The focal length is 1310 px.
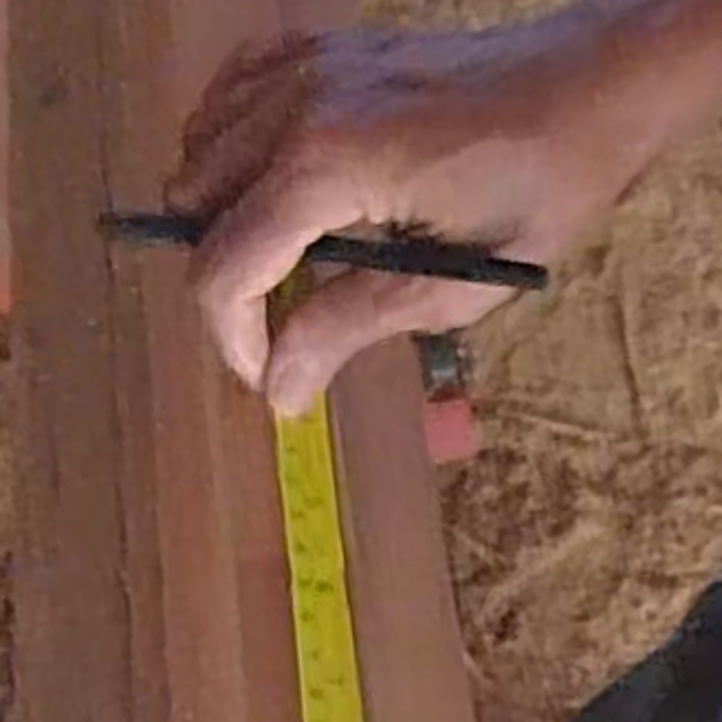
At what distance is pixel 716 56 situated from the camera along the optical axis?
0.346m

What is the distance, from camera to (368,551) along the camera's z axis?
1.272 m

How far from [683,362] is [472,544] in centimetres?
31.3

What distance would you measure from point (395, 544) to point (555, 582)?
0.157 meters

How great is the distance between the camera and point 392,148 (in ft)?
1.123

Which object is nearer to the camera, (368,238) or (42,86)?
(368,238)

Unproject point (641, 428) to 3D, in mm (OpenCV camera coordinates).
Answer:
(286, 67, 1353)

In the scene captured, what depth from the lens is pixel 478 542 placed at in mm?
1277

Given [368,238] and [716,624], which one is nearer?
[368,238]

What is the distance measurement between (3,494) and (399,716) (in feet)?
1.359

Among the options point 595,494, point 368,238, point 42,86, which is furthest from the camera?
point 595,494

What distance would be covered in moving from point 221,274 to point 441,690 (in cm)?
94.3

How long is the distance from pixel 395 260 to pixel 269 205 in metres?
0.039

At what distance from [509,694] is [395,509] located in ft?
0.649

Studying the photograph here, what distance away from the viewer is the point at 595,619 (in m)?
1.267

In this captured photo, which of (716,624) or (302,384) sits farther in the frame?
(716,624)

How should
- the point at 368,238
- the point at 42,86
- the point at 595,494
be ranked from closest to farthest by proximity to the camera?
the point at 368,238 < the point at 42,86 < the point at 595,494

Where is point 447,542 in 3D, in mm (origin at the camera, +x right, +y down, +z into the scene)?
(83, 172, 1275)

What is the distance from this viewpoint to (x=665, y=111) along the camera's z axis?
351mm

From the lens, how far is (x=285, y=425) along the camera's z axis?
0.390 metres

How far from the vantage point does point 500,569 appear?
1271mm

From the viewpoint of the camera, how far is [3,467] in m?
1.210

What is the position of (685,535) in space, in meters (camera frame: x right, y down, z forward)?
(0.318, 0.170, 1.310)
